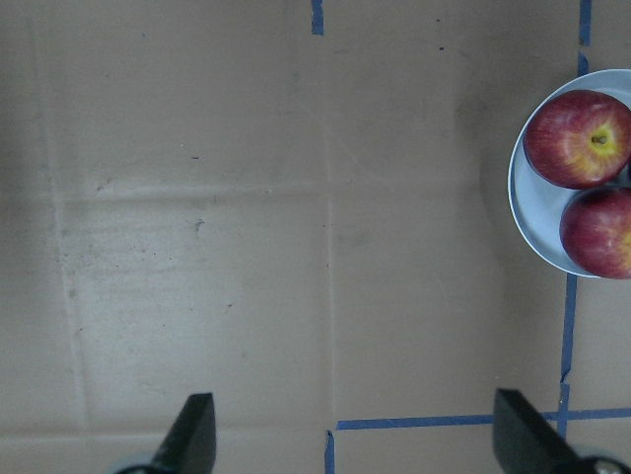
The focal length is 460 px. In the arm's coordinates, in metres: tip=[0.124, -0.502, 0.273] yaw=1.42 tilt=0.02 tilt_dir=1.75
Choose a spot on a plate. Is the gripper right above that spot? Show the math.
Plate: at (537, 201)
Going straight down, the gripper lands at: (326, 271)
Offset right in the picture ≈ 0.195 m
Offset up in the picture ≈ 0.062 m
Picture right, in the arm's axes = (cos(yaw), sin(yaw)) = (cos(1.42), sin(1.42)) = (0.150, 0.989)
Picture up, in the arm's axes = (-sin(yaw), cos(yaw)) = (-0.989, 0.150)
Move = offset right · picture right + offset up · picture up = 0.195 · (0.150, 0.989) + 0.062 · (-0.989, 0.150) = (-0.032, 0.202) m
Goal = tip + move = (0.124, -0.502) + (-0.032, 0.202) = (0.092, -0.300) m
Distance to move = √((-0.032)² + 0.202²) = 0.205 m
Lined up (within 0.02 m)? 0.205 ≥ 0.02, so no
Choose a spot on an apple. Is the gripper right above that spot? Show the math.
Apple: at (577, 137)
Going straight down, the gripper lands at: (326, 271)
Offset right in the picture ≈ 0.191 m
Offset up in the picture ≈ 0.112 m
Picture right, in the arm's axes = (cos(yaw), sin(yaw)) = (cos(1.42), sin(1.42)) = (0.150, 0.989)
Picture up, in the arm's axes = (-sin(yaw), cos(yaw)) = (-0.989, 0.150)
Move = offset right · picture right + offset up · picture up = 0.191 · (0.150, 0.989) + 0.112 · (-0.989, 0.150) = (-0.082, 0.206) m
Goal = tip + move = (0.124, -0.502) + (-0.082, 0.206) = (0.042, -0.296) m
Distance to move = √((-0.082)² + 0.206²) = 0.222 m
Lined up (within 0.02 m)? 0.222 ≥ 0.02, so no
